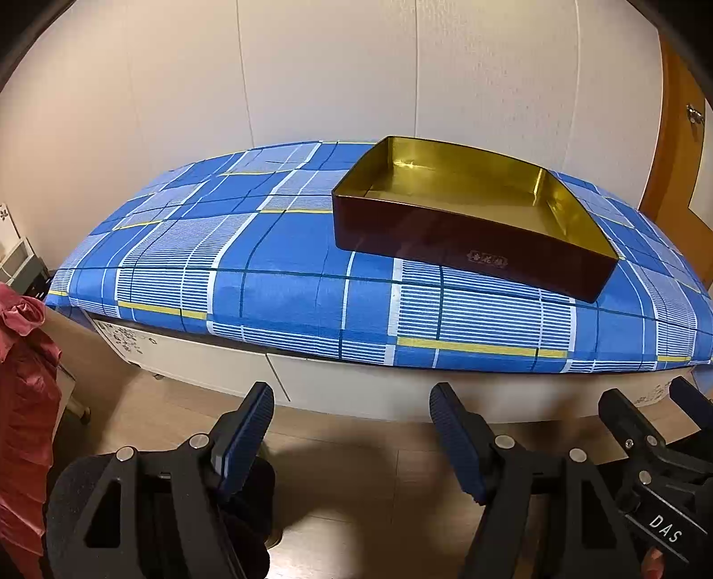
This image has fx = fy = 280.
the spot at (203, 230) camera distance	32.5 cm
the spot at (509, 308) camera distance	21.2 cm
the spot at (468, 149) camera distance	42.0 cm
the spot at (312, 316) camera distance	23.8 cm
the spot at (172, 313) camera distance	26.5 cm
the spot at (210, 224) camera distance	33.6 cm
